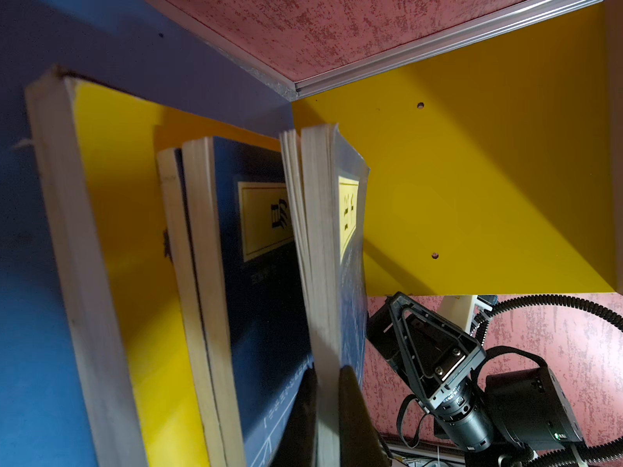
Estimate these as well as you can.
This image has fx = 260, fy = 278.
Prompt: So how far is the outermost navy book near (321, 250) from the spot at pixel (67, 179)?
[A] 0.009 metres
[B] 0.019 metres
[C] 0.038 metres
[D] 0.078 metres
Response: [D] 0.078 metres

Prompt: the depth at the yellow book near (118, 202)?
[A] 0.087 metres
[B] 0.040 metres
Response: [A] 0.087 metres

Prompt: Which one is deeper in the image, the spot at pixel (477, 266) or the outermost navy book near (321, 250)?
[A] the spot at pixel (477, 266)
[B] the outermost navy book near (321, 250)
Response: [A] the spot at pixel (477, 266)

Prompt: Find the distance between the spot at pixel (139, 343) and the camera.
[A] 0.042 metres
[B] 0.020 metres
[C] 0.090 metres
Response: [C] 0.090 metres

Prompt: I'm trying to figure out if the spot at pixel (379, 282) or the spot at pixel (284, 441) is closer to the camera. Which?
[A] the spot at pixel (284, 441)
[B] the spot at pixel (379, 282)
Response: [A] the spot at pixel (284, 441)

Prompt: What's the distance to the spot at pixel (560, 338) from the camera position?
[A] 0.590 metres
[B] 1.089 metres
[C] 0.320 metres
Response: [A] 0.590 metres

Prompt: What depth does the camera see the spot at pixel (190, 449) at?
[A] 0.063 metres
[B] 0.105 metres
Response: [B] 0.105 metres

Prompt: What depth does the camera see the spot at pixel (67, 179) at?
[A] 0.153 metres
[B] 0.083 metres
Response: [B] 0.083 metres

